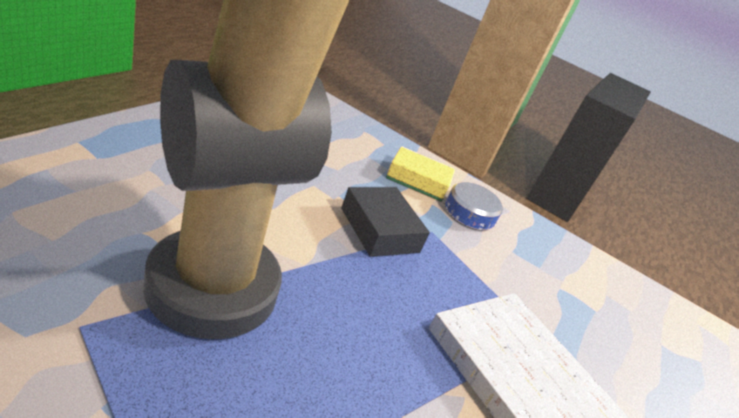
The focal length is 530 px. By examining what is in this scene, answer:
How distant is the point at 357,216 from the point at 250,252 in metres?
0.228

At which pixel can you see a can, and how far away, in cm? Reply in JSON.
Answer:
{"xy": [473, 205], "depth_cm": 78.6}

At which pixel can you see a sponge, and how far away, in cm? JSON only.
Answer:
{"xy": [420, 173], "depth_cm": 82.2}

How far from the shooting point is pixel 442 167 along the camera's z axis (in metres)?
0.859

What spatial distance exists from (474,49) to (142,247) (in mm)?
1844

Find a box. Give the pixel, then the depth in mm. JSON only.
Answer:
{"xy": [384, 220], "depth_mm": 675}

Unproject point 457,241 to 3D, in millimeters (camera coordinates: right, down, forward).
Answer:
(127, 47, 762)

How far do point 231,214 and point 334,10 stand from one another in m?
0.195

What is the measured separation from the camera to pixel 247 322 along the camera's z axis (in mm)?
503

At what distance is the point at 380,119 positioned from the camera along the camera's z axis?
2508mm

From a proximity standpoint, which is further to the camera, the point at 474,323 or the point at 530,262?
the point at 530,262

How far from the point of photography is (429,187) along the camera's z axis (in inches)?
32.62

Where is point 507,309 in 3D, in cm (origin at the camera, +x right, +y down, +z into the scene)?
(16.3, 11.9, 62.7)

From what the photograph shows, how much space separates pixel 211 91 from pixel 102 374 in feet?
0.834

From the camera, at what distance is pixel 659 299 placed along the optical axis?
31.61 inches

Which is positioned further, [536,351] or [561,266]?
[561,266]

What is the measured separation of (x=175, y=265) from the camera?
1.686ft

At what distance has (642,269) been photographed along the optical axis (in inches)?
83.71

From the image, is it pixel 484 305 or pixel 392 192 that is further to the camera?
pixel 392 192

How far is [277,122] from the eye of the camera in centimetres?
39.7
